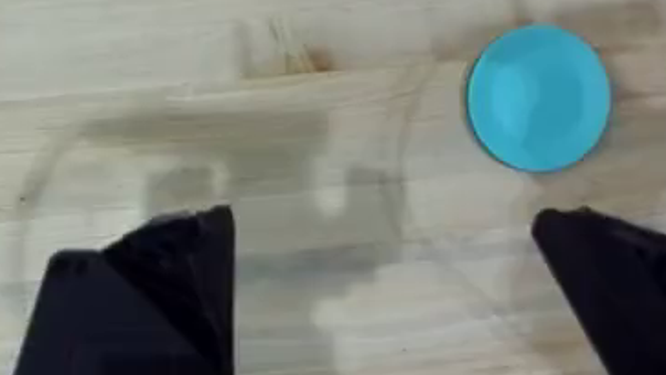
How far into the scene is the spot at [194, 128], counting from the camera? Give it in millimeters. Reply in plain English.
508 millimetres from the camera.
depth from camera for the turquoise plate at [538, 99]
Give it in millimeters. Reply in plain English.
558 millimetres, roughly.
What's the z-distance of the spot at [613, 35] from the camera? Give it in millimeters. Reply in plain English.
It's 574 millimetres away.
The spot at [271, 74] is less than 1100 millimetres from camera, true? True or false?
true
How much distance separates the camera from the spot at [101, 225]? Give it in millimeters. Reply in plain English.
Looks like 495 millimetres.
